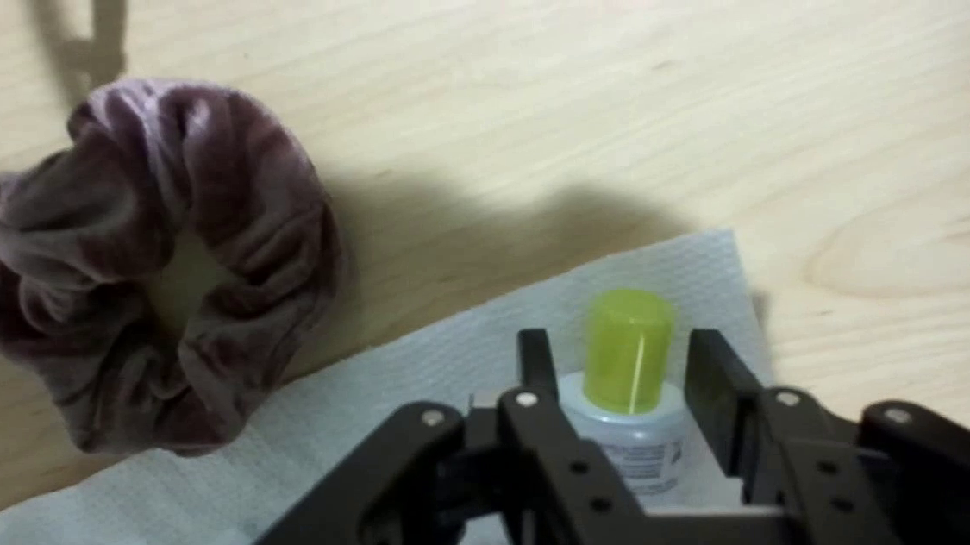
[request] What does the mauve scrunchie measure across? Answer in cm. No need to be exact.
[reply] 9 centimeters.
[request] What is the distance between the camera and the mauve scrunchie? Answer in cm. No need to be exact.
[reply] 14 centimeters.
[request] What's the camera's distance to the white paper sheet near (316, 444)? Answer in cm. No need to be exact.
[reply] 20 centimeters.
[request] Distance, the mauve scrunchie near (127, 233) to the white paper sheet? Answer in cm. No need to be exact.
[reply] 9 centimeters.
